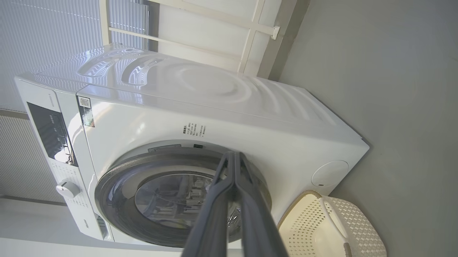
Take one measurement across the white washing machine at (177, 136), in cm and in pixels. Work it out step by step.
Actual size ≈ 79.1 cm
Opposite edges: (52, 170), (317, 100)
Size in pixels = √((317 - 52)² + (170 - 100)²) = 274 px
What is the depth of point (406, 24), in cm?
37.2
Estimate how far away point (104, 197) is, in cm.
38.9
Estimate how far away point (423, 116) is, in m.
0.324
